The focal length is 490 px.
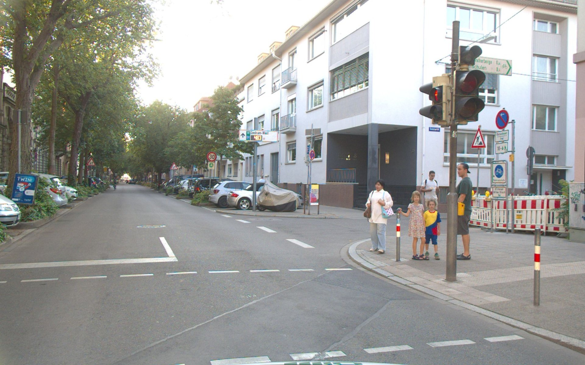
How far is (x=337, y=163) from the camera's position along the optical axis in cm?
2846

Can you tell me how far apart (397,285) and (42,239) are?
9.02 m

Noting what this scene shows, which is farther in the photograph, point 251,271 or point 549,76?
point 549,76

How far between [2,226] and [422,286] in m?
8.99

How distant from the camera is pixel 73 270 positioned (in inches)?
315

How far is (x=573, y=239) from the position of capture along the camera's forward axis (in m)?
12.4

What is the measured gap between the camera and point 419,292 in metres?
7.16

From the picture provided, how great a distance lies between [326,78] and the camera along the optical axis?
28.7 meters

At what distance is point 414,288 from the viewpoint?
291 inches

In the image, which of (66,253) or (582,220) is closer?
(66,253)

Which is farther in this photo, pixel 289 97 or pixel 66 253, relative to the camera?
pixel 289 97

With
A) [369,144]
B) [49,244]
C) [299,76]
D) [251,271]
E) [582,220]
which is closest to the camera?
[251,271]

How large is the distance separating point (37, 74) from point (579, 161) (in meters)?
16.8

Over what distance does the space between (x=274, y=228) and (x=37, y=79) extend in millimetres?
9408

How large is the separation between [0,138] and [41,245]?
3062 cm

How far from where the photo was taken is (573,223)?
12.4 meters

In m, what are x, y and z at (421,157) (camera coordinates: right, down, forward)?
(6.09, -1.03, 24.06)

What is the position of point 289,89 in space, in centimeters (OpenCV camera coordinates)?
(-55, -611, 3501)

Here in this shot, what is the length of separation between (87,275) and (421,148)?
19.1 metres

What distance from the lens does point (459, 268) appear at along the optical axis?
7766 mm

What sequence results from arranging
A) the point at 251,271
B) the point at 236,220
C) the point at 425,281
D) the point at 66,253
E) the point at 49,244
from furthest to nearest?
the point at 236,220, the point at 49,244, the point at 66,253, the point at 251,271, the point at 425,281

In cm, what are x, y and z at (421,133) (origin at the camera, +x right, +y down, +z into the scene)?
(607, -213, 2405)

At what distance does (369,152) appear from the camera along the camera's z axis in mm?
23343
